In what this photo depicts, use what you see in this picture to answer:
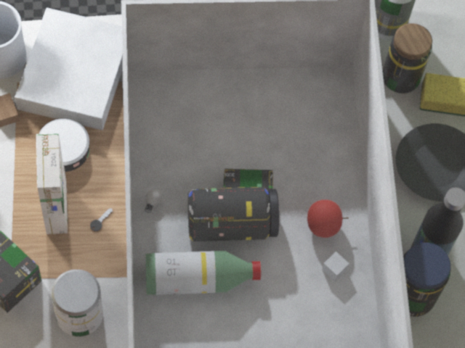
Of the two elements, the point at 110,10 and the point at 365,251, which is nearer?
the point at 365,251

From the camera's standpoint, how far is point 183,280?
6.909 feet

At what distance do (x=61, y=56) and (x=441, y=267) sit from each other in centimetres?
72.9

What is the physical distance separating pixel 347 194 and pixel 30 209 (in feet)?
1.71

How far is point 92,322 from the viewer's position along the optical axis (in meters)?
2.08

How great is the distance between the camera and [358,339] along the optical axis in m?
2.14

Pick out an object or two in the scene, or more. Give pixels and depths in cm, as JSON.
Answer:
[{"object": "key", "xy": [99, 222], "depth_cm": 220.1}, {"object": "block", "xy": [335, 266], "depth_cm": 215.9}]

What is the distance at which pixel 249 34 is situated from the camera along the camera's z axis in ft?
7.32

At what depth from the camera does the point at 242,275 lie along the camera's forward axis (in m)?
2.12

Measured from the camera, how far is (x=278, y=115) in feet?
7.54

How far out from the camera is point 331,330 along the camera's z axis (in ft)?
7.04

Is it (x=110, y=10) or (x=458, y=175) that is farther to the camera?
(x=110, y=10)

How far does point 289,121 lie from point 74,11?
130.8 cm

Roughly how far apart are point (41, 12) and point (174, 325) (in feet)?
5.00

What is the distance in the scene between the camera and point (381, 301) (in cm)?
211.8

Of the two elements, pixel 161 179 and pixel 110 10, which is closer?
pixel 161 179

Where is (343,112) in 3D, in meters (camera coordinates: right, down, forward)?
(0.189, -0.105, 2.308)

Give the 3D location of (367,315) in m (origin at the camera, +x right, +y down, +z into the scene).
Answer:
(0.215, 0.225, 2.158)
